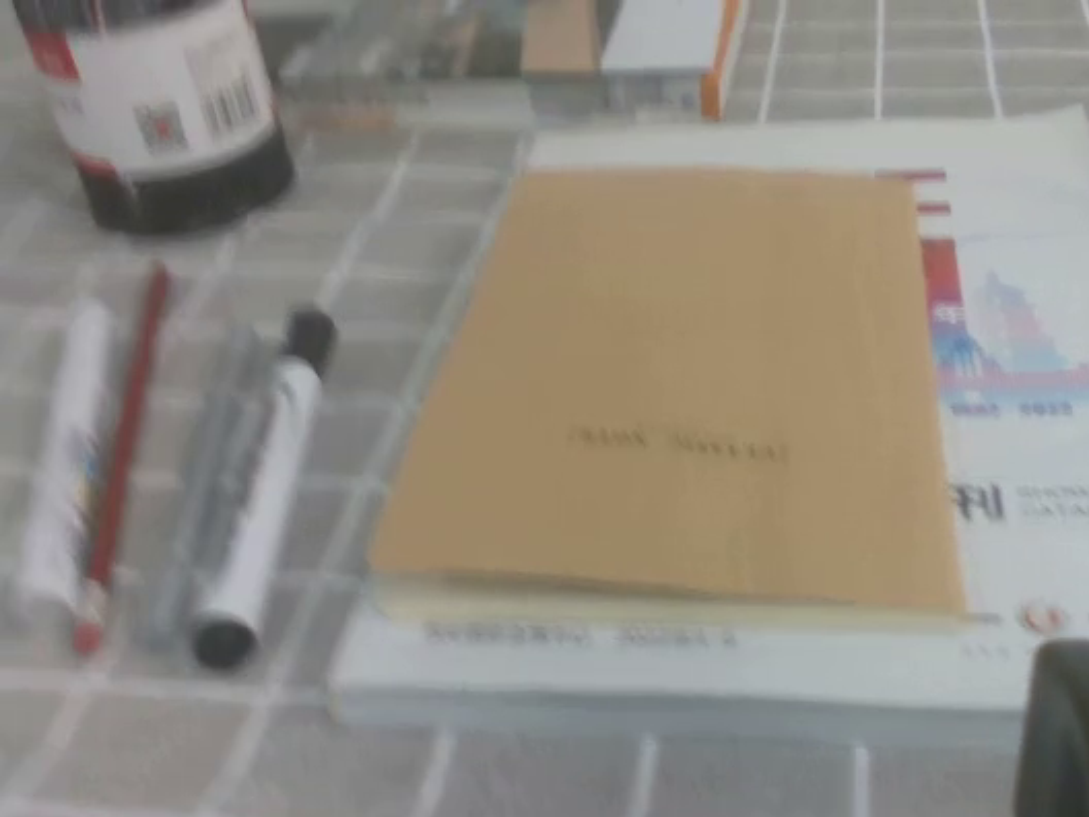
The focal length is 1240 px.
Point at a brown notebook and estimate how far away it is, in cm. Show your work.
Location: (681, 401)
Edge pixels: (441, 370), (936, 397)
Size in the image = sqrt((936 - 441)^2 + (397 - 370)^2) = 496 px
True size ≈ 14.2 cm
Depth = focal length * true size / size in the image = 1240 * 14.2 / 496 = 35.5 cm
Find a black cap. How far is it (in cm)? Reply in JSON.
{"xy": [310, 341], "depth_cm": 40.7}
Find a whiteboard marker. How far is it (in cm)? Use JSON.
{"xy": [232, 609], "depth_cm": 31.3}
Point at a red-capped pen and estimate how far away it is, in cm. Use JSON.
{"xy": [89, 624], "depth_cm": 32.4}
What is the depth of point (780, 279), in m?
0.398
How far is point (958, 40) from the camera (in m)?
0.586
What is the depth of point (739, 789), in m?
0.279
